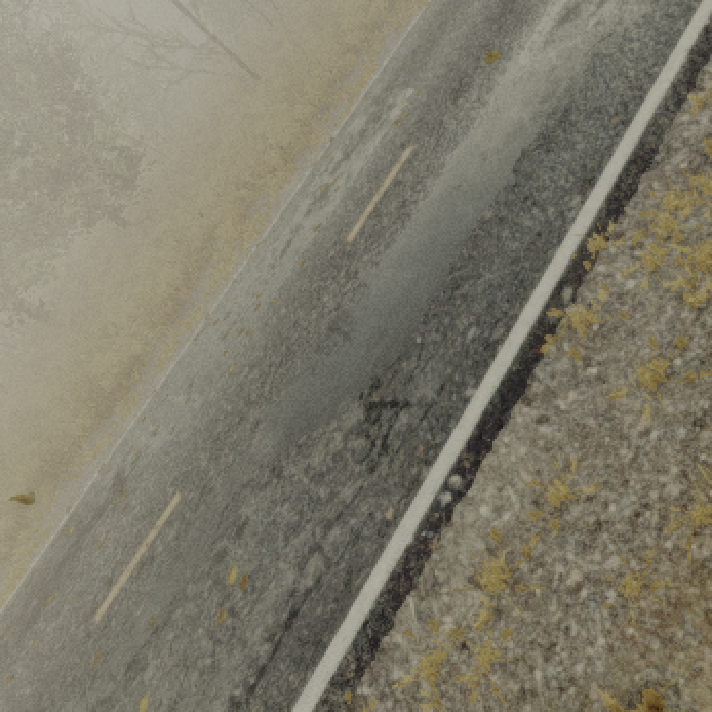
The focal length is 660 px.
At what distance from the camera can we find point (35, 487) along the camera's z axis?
45.1 ft

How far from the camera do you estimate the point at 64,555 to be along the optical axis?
9.99 m

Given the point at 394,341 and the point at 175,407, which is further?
the point at 175,407

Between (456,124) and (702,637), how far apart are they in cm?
615

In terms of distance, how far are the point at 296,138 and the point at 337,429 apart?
28.4 feet

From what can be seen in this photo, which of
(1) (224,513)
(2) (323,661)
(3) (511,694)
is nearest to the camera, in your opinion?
(3) (511,694)

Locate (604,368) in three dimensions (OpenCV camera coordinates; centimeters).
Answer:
(172, 8, 434)

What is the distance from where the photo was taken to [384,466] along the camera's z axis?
17.7ft

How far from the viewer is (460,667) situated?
13.5 feet

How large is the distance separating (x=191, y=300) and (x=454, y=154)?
24.3 feet

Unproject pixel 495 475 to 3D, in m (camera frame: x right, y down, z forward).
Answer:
(1.00, 0.83, 4.61)

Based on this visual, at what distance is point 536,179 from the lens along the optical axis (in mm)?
5776

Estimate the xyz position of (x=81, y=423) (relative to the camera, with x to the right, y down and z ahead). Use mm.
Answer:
(-4911, 1168, 13225)

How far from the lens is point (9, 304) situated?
20.6m

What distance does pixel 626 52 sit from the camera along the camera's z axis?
5709 millimetres

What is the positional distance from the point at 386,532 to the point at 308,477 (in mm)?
1294

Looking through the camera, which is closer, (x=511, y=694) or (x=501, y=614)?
(x=511, y=694)

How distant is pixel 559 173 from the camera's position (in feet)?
18.3

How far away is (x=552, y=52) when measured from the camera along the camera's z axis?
6727mm

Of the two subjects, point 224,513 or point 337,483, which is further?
point 224,513

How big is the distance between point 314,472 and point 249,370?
8.55 ft

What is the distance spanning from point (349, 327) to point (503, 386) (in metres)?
2.46

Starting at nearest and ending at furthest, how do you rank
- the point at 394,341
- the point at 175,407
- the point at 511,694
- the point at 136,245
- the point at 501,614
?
the point at 511,694 → the point at 501,614 → the point at 394,341 → the point at 175,407 → the point at 136,245
